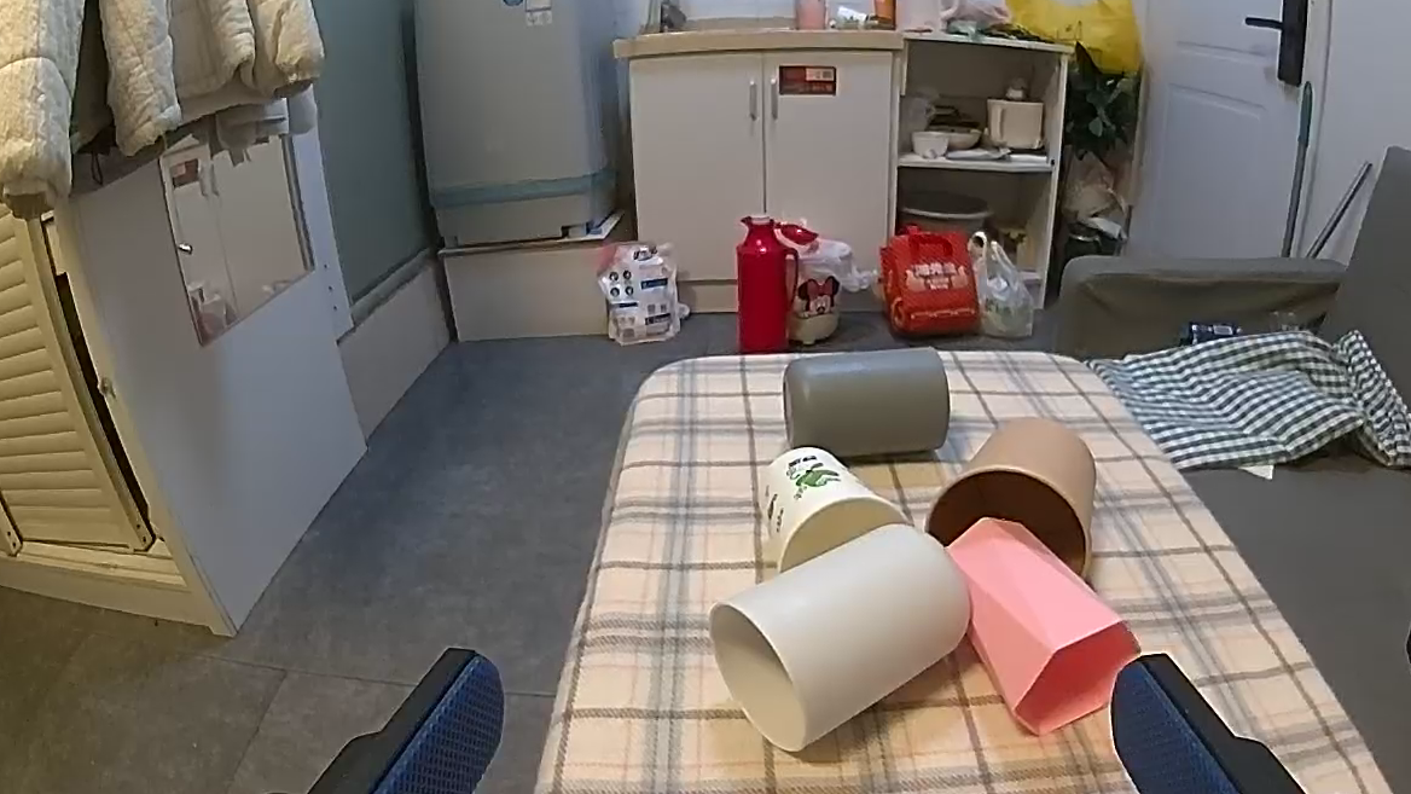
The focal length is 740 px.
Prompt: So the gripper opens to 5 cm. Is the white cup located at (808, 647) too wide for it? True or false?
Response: true

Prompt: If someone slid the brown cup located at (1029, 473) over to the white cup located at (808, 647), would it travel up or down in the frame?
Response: down

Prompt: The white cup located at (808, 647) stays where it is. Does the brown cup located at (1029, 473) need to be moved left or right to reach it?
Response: left

